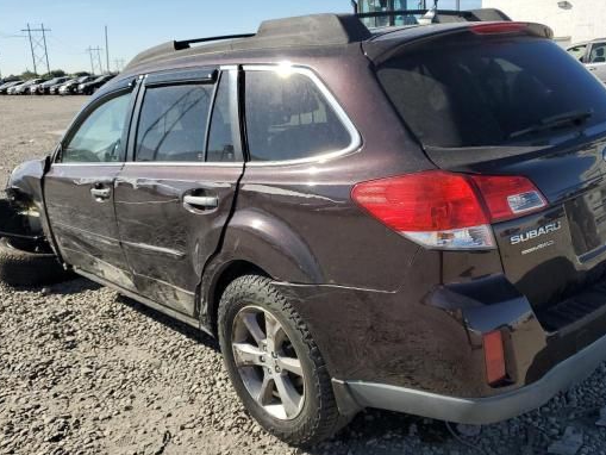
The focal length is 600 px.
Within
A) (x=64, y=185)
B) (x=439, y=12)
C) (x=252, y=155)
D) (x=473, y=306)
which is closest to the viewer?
(x=473, y=306)

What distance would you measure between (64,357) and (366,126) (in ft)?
8.65

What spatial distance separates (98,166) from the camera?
391 cm

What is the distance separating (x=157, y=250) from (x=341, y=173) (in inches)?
57.3

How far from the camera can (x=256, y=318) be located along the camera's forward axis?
9.20ft

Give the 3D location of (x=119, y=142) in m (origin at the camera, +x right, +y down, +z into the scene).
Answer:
(-1.12, -0.52, 3.76)

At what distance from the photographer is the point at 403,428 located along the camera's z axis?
2.82 m

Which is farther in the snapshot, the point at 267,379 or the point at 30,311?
the point at 30,311

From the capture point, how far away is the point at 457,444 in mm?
2676

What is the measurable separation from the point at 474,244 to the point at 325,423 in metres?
1.04

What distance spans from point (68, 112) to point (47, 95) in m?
28.7

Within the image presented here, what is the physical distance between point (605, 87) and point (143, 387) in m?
2.93

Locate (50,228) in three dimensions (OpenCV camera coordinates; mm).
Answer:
(-1940, 5, 4743)

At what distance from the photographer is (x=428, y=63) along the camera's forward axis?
7.72ft

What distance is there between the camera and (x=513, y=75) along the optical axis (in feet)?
8.29

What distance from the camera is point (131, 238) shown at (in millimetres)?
3571

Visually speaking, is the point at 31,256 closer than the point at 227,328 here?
No

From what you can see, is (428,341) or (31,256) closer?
(428,341)

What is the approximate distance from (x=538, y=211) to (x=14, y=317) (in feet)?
12.8

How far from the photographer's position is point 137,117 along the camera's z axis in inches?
142

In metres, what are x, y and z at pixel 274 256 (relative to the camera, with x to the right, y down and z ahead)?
(-0.12, 0.12, 2.49)

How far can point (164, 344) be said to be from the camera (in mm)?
3918

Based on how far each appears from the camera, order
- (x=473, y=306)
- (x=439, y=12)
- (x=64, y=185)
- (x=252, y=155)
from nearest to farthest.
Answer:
(x=473, y=306)
(x=252, y=155)
(x=439, y=12)
(x=64, y=185)
